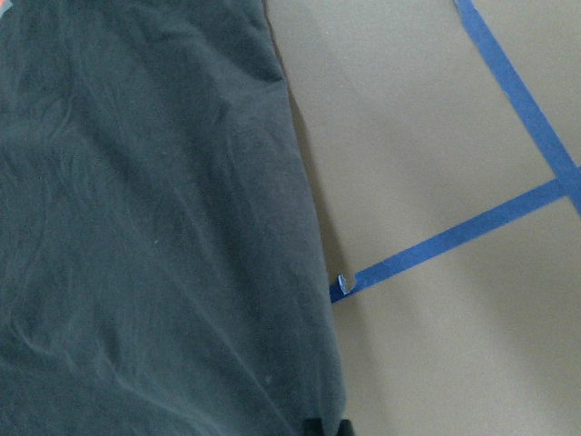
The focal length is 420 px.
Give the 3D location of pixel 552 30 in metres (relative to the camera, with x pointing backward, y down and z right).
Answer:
(-0.212, -0.095, 0.132)

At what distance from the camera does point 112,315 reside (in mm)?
270

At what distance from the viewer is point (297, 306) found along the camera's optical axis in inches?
7.96

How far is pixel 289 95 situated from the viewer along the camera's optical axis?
0.263 meters

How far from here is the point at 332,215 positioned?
24.7cm

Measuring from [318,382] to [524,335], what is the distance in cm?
10.8

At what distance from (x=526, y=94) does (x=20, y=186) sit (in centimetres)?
33.7

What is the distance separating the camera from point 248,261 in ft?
0.756

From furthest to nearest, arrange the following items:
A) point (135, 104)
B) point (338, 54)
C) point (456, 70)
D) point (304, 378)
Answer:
point (135, 104)
point (338, 54)
point (456, 70)
point (304, 378)

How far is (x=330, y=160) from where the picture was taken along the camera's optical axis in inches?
9.83

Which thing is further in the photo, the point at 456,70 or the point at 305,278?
the point at 456,70

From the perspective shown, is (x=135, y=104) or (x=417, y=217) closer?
(x=417, y=217)

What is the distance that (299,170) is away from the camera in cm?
23.8

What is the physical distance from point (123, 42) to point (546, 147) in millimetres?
277

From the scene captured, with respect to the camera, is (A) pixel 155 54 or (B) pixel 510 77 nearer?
(B) pixel 510 77

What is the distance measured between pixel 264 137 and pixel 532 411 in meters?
0.198

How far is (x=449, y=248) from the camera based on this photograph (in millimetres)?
221

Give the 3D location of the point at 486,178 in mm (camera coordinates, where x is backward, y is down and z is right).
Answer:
(-218, -20, 101)

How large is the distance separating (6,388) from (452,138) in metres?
0.329

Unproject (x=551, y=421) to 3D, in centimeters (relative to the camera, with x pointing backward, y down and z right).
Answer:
(-19.9, 9.7, 12.4)

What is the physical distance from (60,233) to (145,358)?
11.3cm

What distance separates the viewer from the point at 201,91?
0.265 metres

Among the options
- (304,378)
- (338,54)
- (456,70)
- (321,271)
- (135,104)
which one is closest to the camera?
(304,378)
